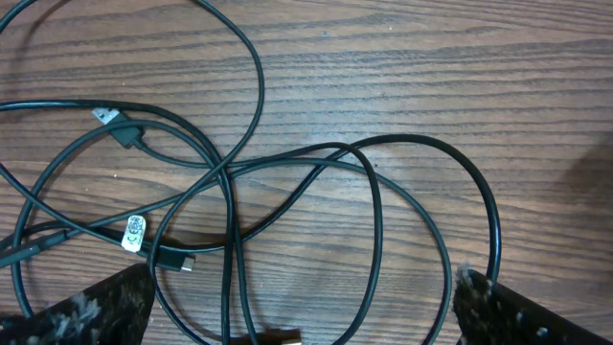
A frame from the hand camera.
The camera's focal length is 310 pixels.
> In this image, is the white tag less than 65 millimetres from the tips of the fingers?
nope
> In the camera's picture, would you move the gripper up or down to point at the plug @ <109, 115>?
up
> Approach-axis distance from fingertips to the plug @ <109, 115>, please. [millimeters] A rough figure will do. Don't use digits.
one hundred seventeen millimetres
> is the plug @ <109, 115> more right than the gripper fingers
nope
